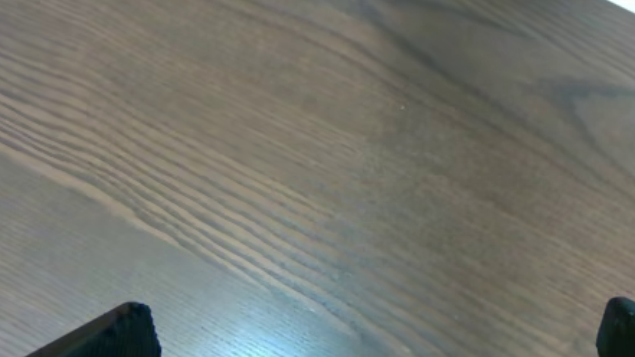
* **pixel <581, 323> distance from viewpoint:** 36 cm.
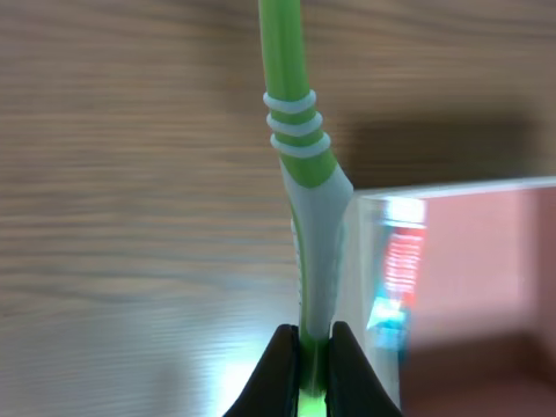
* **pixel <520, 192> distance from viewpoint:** 33 cm.
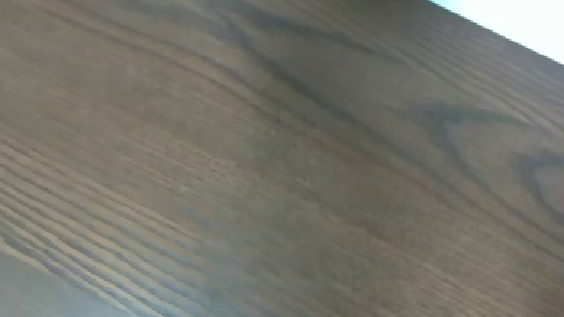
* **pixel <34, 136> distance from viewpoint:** 38 cm.
